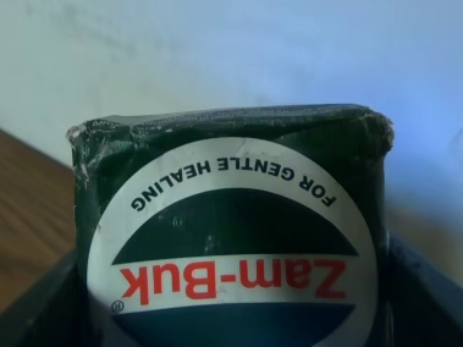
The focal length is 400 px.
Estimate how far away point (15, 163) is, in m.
0.328
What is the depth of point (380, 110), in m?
0.173
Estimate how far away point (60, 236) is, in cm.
28.5
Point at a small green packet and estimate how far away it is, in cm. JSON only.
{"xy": [231, 235], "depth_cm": 6.8}
